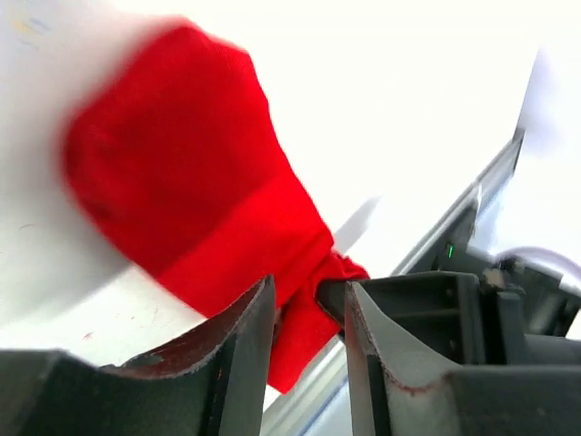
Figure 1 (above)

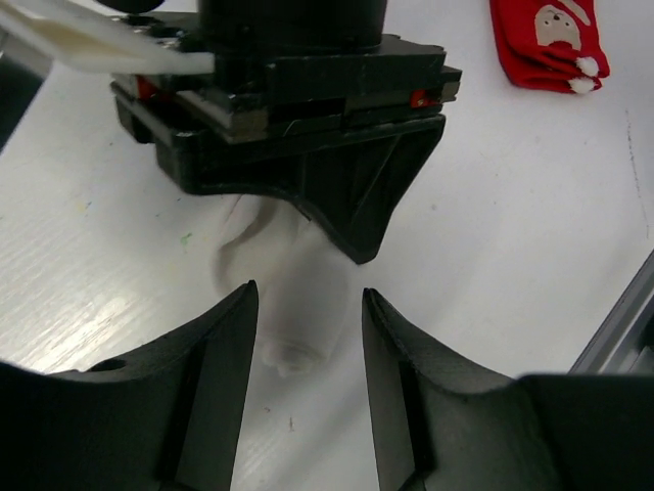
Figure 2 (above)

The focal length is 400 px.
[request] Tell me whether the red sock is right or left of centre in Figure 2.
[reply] right
